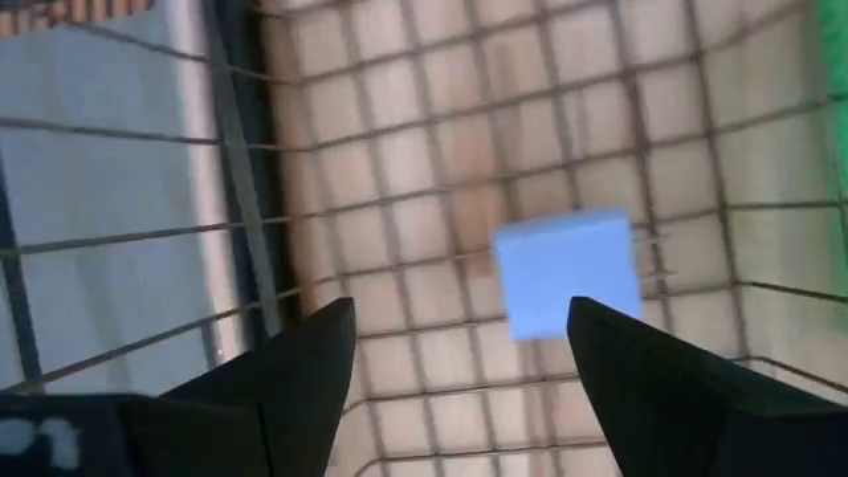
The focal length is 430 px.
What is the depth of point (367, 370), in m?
0.195
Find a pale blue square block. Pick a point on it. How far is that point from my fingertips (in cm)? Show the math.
Where the fingertips would meet: pixel (466, 318), depth ~ 11.0 cm
Pale blue square block: pixel (563, 270), depth ~ 14.9 cm
Ahead = object depth - fingertip depth = 14.9 - 11.0 = 3.9 cm
Right of the fingertips ~ 3.8 cm
Down from the fingertips ~ -0.9 cm
Distance = sqrt(ahead**2 + right**2 + down**2) = sqrt(3.9**2 + 3.8**2 + (-0.9)**2) = 5.5 cm
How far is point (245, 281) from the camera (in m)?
0.183
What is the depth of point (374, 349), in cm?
19.2
